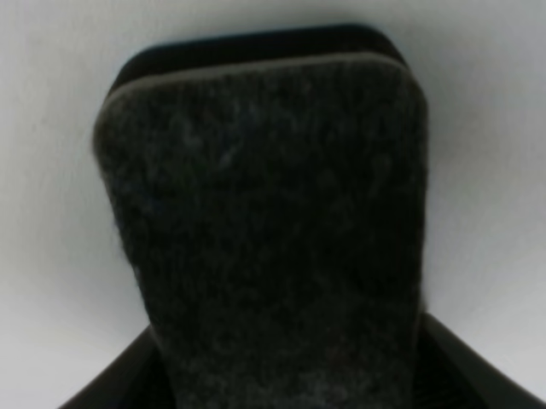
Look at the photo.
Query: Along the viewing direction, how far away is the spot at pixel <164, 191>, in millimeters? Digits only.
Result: 83
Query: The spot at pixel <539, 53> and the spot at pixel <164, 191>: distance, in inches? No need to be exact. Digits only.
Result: 3
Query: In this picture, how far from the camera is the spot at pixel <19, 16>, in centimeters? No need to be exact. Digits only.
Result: 9
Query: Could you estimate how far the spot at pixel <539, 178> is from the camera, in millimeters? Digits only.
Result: 110
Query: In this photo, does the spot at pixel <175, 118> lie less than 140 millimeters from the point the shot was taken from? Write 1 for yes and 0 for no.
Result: 1
